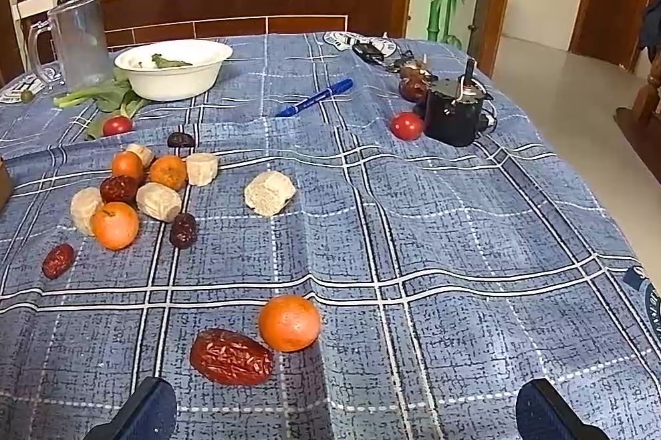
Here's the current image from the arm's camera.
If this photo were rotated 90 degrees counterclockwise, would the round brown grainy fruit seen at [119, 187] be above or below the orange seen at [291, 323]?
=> below
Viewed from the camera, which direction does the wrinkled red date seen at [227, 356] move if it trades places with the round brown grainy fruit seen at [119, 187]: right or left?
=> left
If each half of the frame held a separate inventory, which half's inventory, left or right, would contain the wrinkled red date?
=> left
